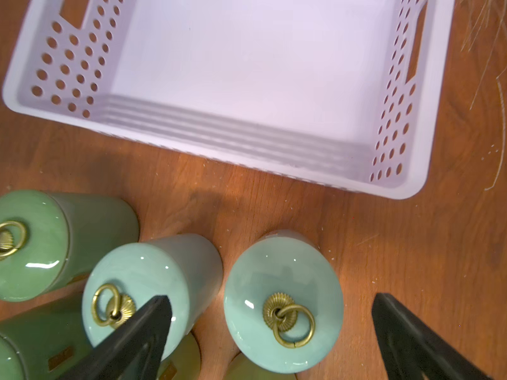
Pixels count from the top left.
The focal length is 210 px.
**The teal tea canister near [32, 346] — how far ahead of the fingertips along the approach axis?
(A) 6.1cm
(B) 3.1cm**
(B) 3.1cm

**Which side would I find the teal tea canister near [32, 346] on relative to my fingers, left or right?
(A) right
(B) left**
(B) left

